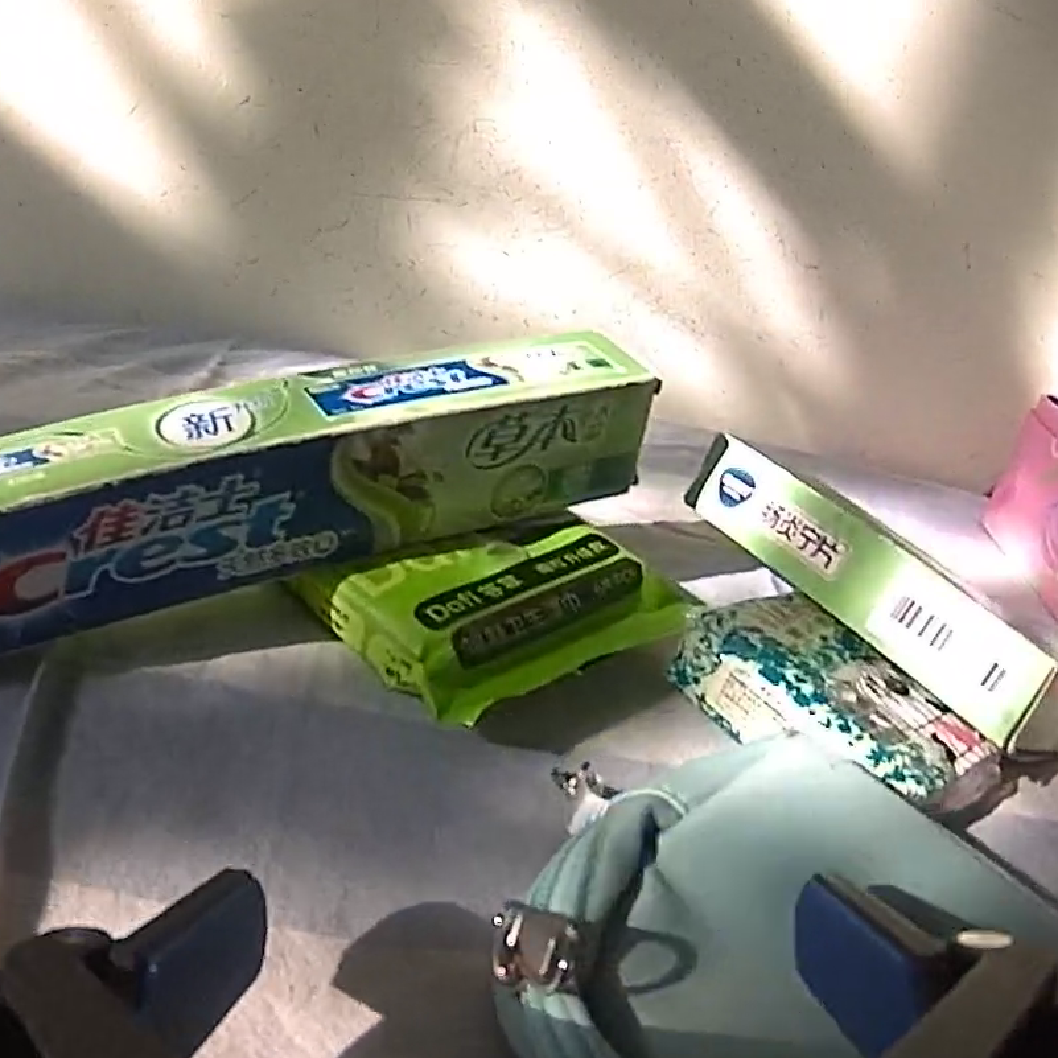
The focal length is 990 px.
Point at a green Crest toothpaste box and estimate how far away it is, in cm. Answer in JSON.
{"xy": [248, 495], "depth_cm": 21.2}
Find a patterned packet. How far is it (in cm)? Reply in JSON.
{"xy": [816, 694], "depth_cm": 22.9}
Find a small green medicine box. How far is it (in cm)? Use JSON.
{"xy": [882, 588], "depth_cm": 24.9}
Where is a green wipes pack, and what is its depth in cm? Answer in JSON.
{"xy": [513, 614], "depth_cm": 23.5}
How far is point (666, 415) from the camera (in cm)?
44.7
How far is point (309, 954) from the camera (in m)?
0.17
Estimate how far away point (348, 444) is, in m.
0.22
